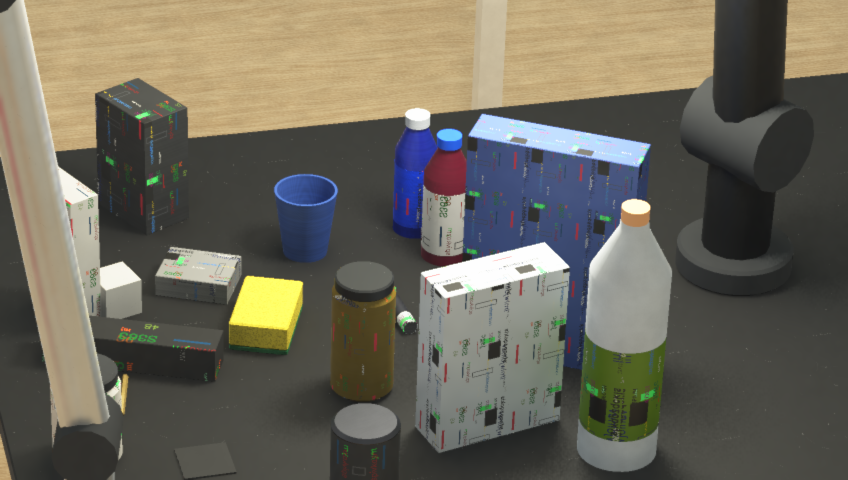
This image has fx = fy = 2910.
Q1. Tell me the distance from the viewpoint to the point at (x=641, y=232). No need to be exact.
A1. ~3.1 m.

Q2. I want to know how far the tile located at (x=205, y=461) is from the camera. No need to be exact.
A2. ~3.2 m.

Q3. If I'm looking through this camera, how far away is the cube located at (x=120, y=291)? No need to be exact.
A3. ~3.4 m.

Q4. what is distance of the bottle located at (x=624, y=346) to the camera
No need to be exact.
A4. ~3.1 m.

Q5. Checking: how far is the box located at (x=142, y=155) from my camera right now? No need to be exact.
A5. ~3.5 m.

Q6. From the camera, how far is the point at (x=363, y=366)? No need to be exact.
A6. ~3.3 m.

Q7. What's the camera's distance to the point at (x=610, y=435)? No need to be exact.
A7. ~3.2 m.

